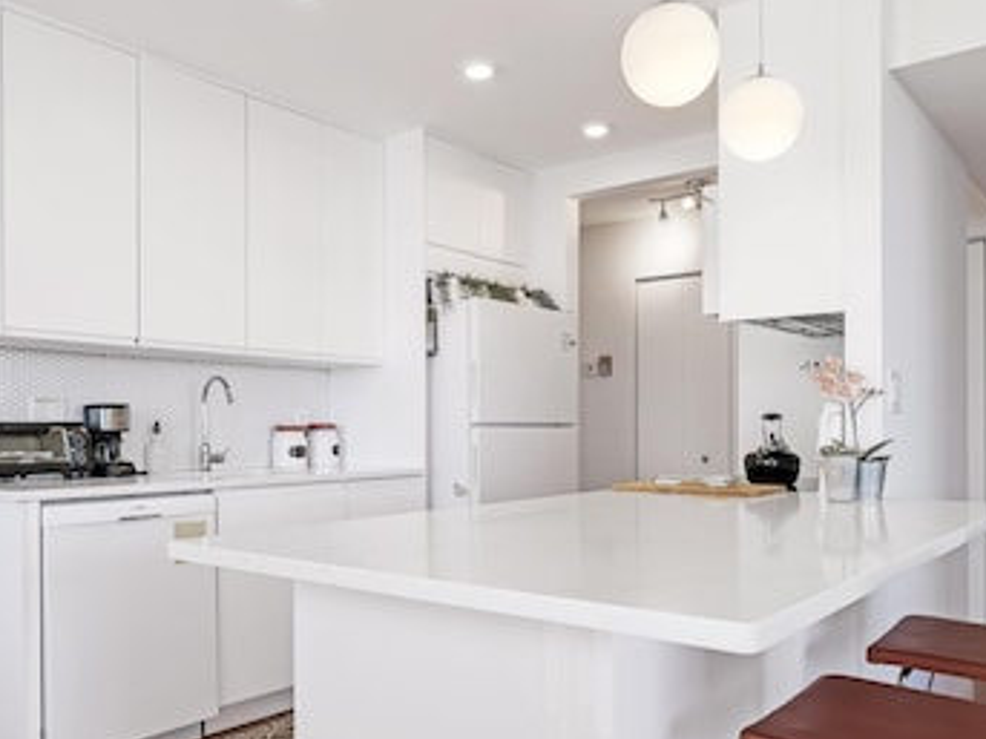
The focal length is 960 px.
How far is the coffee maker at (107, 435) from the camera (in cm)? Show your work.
Edges: (104, 402), (115, 477)
True size ≈ 27.5 cm
Size in the image = √((115 − 104)² + (477 − 402)²) = 76 px
Distance from the camera = focal length × true size ÷ size in the image = 960 × 27.5 ÷ 76 = 347.4 cm
